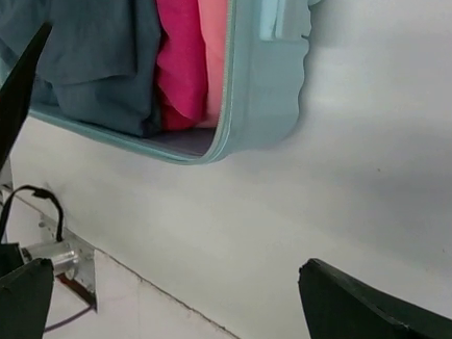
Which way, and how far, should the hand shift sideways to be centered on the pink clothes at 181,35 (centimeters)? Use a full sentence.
Relative to the jaws, the side-to-side position of the pink clothes at 181,35 is 0.4 centimeters right.
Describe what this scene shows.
A container holding folded fabric sits on a pale, mostly empty surface. Dark gripper parts reach in from the edges, and a cable and some metal hardware are visible at the lower left.
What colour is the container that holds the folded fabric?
The container is a light grey-blue.
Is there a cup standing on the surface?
No, there is no cup on the surface.
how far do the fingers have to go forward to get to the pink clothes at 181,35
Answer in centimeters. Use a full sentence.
Ignoring sideways offset, the pink clothes at 181,35 are ahead of the fingertips along the tool axis by 22.2 centimeters.
